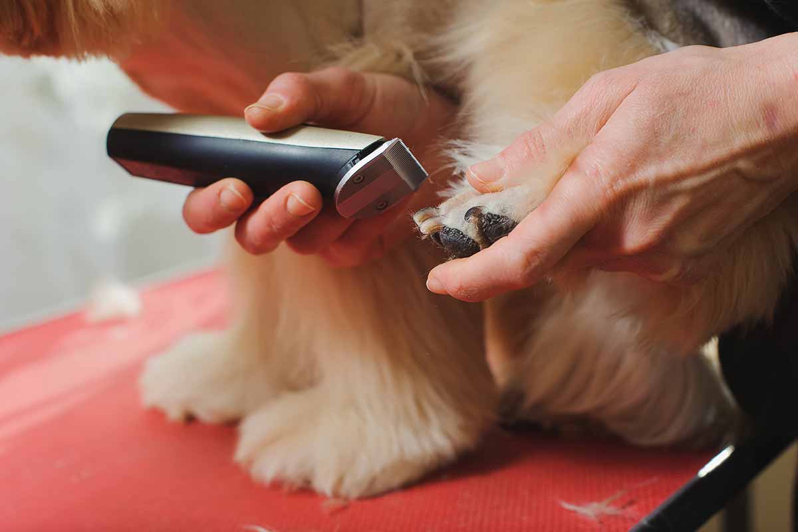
Query: From this vantage point, how far off is the electric pet clipper at x=268, y=159, in centimetres?
Result: 53.7 centimetres
Query: I'd like the real length of the electric pet clipper at x=268, y=159, please. In centimetres, please.
Result: 15.0 centimetres
